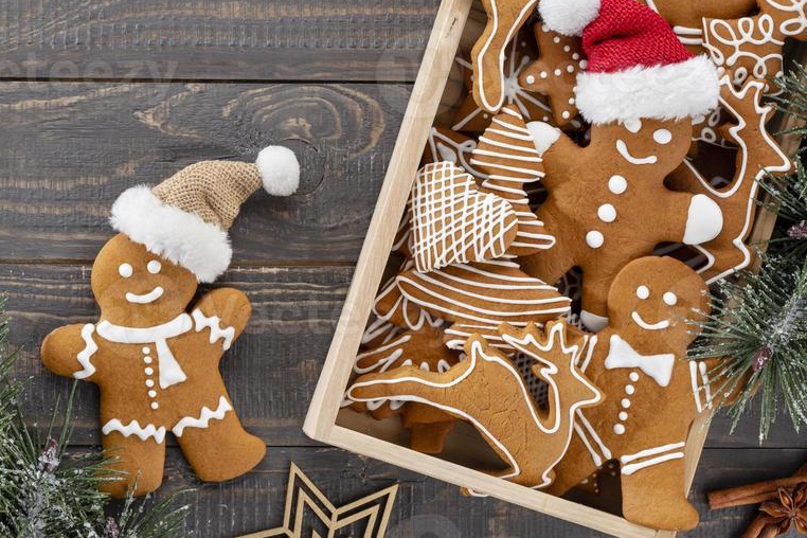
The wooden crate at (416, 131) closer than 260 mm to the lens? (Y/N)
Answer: N.
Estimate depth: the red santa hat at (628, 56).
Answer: Roughly 617 mm.
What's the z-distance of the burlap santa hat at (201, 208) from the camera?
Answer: Roughly 657 mm.
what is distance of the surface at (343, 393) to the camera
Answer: Roughly 637 mm.
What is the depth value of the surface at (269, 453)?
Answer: Roughly 697 mm.
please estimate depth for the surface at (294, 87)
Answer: Roughly 700 mm.
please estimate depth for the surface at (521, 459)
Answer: Roughly 625 mm.
